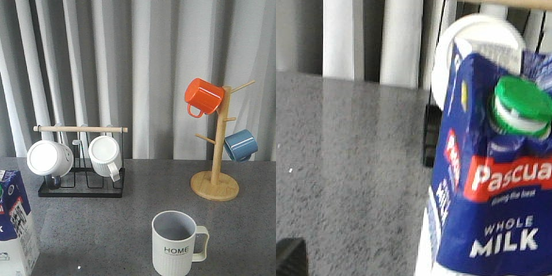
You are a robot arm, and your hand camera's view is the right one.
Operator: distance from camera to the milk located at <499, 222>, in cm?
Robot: I'd say 21.5 centimetres.
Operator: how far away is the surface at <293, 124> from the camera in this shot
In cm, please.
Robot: Looks like 56.7 centimetres.
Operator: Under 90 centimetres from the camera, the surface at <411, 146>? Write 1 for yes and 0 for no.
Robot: 1
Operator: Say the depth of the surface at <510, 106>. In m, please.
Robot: I'd say 0.200 metres.
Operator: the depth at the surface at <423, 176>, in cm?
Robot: I'd estimate 49.2 centimetres.
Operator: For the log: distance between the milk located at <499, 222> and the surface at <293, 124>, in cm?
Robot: roughly 40.0 centimetres
